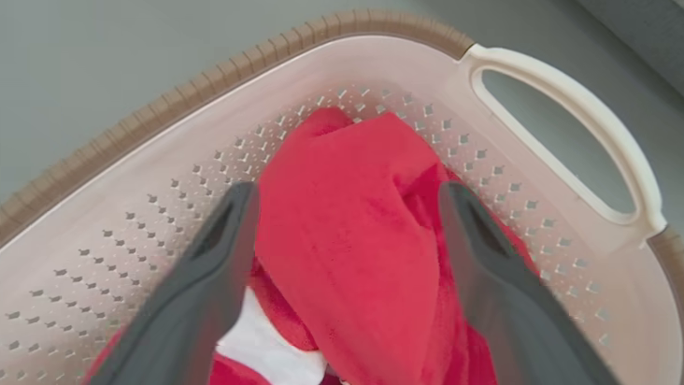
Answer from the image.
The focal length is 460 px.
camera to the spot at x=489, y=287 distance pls Its depth is about 80 mm.
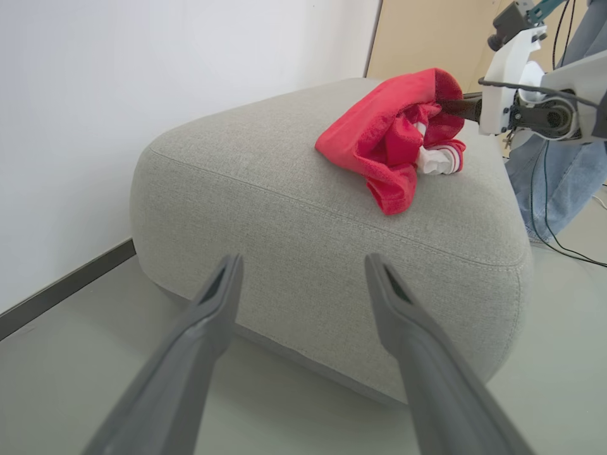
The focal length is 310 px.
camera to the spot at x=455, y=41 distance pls Its depth is about 1387 mm.
